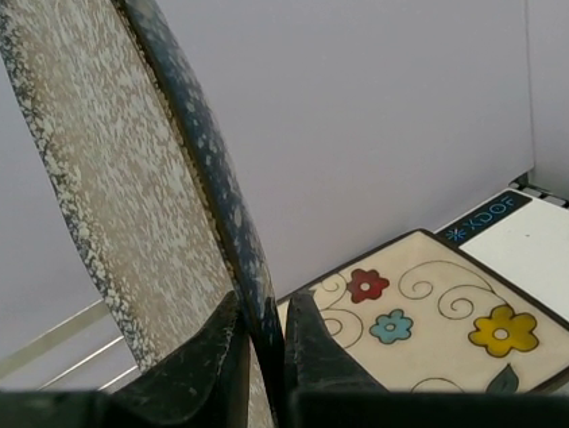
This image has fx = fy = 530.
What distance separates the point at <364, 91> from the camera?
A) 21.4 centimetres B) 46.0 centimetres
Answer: B
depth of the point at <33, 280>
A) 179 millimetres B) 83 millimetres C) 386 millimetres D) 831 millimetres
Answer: C
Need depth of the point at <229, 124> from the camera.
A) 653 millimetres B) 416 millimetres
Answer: B
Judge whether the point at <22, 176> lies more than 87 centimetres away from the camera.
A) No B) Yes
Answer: A
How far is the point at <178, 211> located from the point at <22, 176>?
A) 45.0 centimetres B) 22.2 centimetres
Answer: B
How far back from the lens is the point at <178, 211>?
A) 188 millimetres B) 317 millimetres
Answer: A
